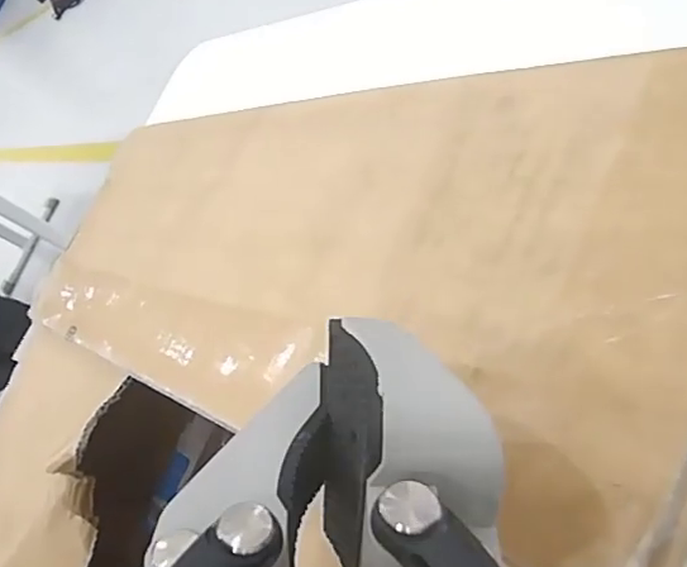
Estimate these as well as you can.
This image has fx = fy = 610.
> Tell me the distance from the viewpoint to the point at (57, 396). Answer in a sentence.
The camera is separated from the point at (57, 396) by 9.9 inches.
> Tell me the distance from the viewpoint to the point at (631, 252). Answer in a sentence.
The camera is separated from the point at (631, 252) by 4.5 inches.
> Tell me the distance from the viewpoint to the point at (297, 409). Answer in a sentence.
The camera is separated from the point at (297, 409) by 4.3 inches.
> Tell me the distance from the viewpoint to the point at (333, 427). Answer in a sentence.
The camera is separated from the point at (333, 427) by 4.3 inches.
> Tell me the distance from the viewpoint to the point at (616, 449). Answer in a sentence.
The camera is separated from the point at (616, 449) by 4.0 inches.
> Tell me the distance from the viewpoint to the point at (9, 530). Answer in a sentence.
The camera is separated from the point at (9, 530) by 8.9 inches.
